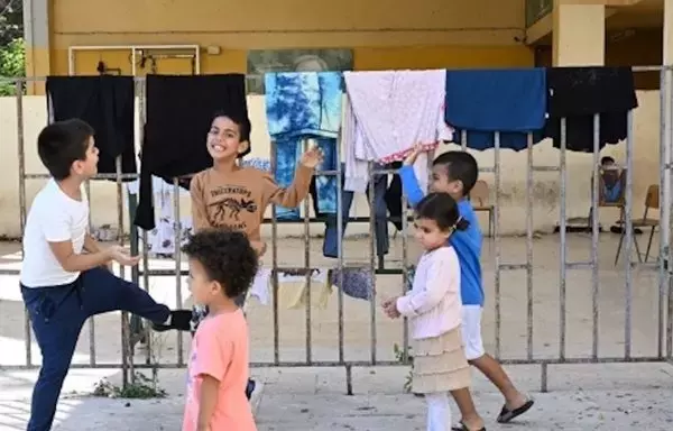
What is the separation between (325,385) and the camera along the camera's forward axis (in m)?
5.68

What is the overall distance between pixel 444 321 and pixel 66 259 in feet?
5.49

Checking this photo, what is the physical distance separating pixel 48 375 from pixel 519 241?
35.7 ft

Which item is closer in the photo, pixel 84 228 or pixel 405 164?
pixel 84 228

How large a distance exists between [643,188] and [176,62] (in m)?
9.73

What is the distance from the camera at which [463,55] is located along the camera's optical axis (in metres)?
19.1

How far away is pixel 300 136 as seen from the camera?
211 inches

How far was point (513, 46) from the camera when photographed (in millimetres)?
19141

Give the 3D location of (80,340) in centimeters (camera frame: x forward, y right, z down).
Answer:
(711, -199, 97)

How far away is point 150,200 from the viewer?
529cm

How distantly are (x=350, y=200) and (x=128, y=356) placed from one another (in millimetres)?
1654

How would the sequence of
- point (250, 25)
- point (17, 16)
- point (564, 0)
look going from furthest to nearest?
1. point (17, 16)
2. point (250, 25)
3. point (564, 0)

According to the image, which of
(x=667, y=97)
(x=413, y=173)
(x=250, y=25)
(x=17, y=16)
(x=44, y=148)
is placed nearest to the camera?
(x=44, y=148)

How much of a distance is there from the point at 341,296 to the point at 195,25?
14.4m

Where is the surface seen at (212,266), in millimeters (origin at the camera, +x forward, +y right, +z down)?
(3027, -409, 168)

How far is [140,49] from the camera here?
18875 mm

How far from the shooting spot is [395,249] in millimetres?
11812

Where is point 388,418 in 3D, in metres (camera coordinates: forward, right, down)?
(4.97, 0.28, 1.10)

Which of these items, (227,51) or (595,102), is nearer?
(595,102)

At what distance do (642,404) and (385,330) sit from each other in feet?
9.18

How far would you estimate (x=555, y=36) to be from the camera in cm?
1543

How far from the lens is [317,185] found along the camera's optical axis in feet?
18.6

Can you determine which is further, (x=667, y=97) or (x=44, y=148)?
(x=667, y=97)
